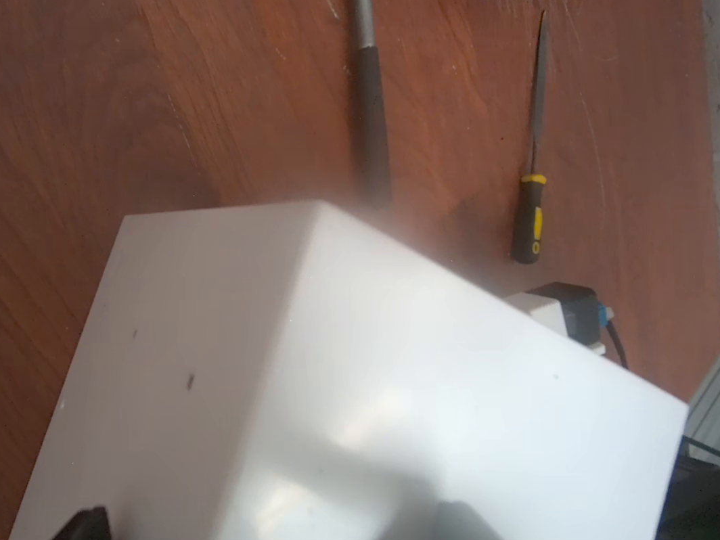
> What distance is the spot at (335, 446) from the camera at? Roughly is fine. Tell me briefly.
Looks like 89 mm.
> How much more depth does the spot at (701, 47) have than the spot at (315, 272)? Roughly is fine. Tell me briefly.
Around 449 mm, I think.
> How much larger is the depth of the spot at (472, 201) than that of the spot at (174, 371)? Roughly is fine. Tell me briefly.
224 mm behind.
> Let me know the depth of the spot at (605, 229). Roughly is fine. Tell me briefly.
446 mm from the camera.
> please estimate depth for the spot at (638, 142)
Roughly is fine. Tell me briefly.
Somewhere near 467 mm.
